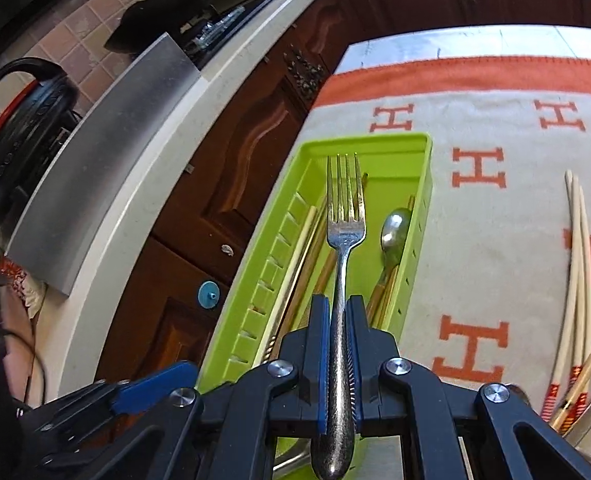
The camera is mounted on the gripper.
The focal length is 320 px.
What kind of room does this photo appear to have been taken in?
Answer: A kitchen
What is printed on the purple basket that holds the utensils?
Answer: The basket is not purple; it is bright green, and no print is visible on it.
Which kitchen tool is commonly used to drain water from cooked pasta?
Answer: A colander
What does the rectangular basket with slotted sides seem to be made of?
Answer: It seems to be made of plastic.
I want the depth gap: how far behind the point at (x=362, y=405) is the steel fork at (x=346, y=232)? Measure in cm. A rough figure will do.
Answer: about 9 cm
